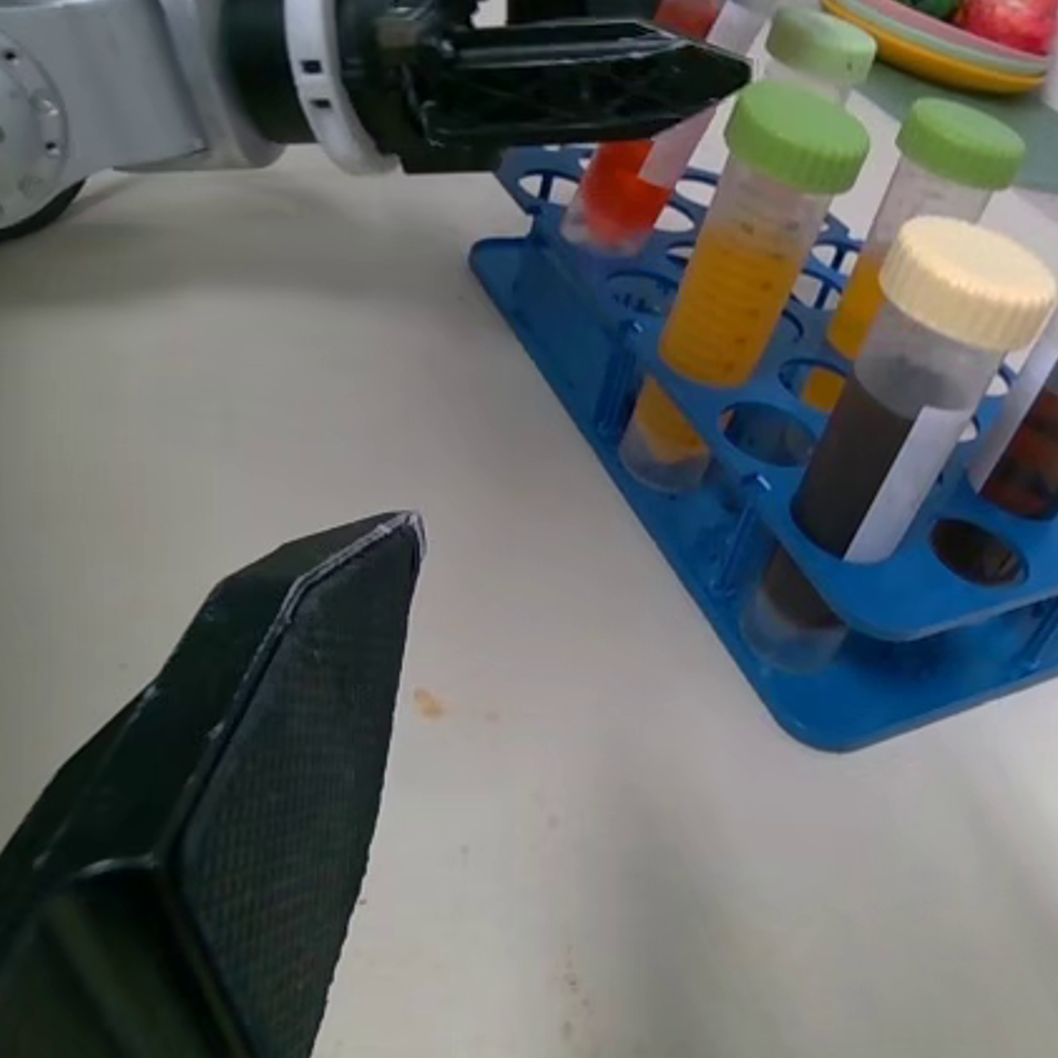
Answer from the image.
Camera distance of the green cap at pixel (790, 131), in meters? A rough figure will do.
I'd estimate 0.24 meters.
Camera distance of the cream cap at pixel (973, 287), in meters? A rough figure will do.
I'd estimate 0.19 meters.
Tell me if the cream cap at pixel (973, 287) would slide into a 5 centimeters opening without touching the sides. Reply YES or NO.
YES
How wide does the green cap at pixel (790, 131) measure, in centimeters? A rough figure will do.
Just about 3 centimeters.
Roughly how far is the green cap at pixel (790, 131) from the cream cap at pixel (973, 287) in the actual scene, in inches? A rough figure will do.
Around 3 inches, point to point.
